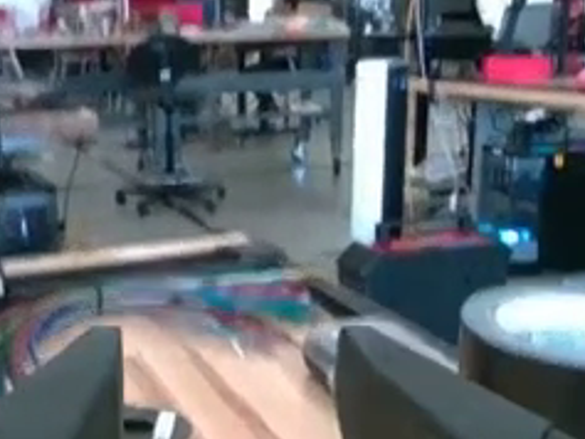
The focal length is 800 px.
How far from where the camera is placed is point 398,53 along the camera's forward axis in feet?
12.941

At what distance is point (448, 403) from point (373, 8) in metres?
4.734

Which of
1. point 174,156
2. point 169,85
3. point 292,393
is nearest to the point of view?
point 292,393

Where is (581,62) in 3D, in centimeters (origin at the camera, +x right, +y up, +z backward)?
(116.6, 64.6, -354.8)

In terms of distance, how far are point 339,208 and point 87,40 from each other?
4.835 ft

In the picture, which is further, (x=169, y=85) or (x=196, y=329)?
(x=169, y=85)

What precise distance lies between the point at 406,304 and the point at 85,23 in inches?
94.84

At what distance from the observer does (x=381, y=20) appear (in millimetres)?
4316

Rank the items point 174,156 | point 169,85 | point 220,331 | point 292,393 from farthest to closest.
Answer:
point 174,156 > point 169,85 > point 220,331 > point 292,393

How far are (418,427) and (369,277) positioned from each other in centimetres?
210.7

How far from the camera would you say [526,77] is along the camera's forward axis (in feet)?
11.466

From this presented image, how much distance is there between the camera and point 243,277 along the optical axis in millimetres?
758

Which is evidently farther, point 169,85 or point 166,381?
point 169,85

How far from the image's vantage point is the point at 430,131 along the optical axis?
3.926 m

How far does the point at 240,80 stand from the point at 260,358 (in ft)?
11.137

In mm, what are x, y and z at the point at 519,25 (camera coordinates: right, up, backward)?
(995, 870, -3823)

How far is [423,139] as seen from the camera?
375.1cm

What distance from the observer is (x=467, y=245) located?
232.4cm

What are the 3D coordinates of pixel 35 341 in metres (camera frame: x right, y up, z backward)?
(-0.209, -0.100, -0.629)

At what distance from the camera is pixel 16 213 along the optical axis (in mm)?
2282

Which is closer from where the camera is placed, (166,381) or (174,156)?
(166,381)

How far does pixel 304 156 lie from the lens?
4.904 meters

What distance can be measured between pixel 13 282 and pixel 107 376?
70.4 centimetres
